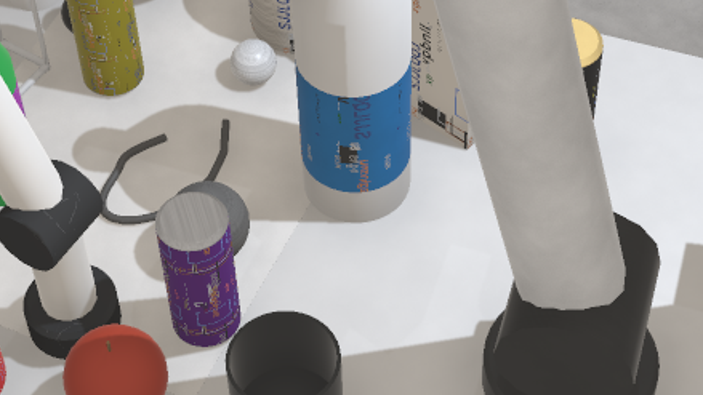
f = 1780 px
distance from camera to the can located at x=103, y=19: 144 cm
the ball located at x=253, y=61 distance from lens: 150 cm
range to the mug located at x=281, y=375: 135 cm
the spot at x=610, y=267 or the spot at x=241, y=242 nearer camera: the spot at x=610, y=267
